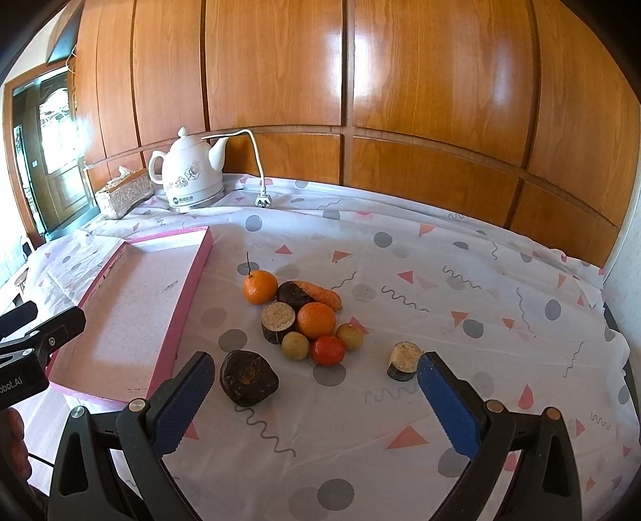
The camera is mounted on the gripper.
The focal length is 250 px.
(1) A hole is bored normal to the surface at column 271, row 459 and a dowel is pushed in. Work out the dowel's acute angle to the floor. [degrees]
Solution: approx. 90 degrees
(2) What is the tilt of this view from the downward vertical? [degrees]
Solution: approx. 54 degrees
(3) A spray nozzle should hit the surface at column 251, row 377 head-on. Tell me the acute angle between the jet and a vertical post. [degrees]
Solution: approx. 15 degrees
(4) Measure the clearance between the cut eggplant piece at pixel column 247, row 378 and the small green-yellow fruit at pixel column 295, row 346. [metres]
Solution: approx. 0.025 meters
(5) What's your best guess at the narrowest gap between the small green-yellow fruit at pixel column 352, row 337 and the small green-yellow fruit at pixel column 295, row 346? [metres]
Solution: approx. 0.031 meters
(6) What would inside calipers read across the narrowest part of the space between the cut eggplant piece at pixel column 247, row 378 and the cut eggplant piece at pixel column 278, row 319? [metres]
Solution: approx. 0.032 meters
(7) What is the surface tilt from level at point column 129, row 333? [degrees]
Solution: approx. 2 degrees
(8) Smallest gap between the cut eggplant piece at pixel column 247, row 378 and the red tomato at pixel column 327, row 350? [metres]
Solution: approx. 0.040 meters
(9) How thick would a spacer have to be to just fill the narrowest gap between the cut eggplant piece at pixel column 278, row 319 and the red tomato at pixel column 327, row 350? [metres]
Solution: approx. 0.026 meters
